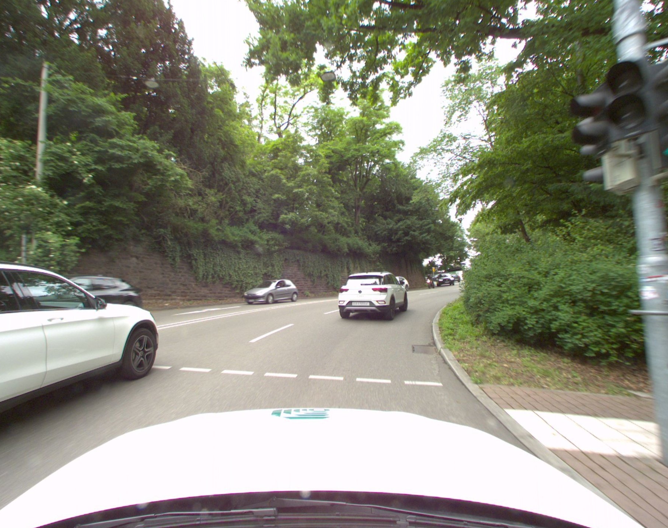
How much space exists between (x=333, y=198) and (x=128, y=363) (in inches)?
1219

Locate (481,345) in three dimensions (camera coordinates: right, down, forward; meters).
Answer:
(2.73, 1.52, 7.08)

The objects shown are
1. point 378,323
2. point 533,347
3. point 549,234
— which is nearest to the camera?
point 533,347

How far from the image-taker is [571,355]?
664 centimetres

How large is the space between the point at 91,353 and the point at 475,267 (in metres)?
7.88

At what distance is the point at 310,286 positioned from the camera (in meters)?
29.5

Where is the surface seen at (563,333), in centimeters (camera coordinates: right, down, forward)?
(373, 113, 634)

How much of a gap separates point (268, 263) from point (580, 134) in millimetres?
23604

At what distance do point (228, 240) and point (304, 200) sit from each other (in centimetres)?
1032

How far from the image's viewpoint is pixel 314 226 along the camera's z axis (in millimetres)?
32843

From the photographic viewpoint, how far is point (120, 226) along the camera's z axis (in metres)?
16.5

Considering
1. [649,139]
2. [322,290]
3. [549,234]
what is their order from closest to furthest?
[649,139]
[549,234]
[322,290]

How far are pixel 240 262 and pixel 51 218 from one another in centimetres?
1185

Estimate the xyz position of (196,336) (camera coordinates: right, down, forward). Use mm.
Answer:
(-3390, 1751, 8432)

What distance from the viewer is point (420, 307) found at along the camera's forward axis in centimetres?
1534

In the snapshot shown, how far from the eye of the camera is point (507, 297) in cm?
724

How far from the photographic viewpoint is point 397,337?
29.0 ft

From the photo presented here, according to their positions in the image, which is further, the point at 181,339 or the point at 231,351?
the point at 181,339

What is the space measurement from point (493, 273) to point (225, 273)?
17.5 meters

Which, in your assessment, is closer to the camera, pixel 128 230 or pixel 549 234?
pixel 549 234

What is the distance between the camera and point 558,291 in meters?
6.75

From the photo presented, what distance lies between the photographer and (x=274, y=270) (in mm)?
26171

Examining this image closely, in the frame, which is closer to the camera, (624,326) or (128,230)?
(624,326)
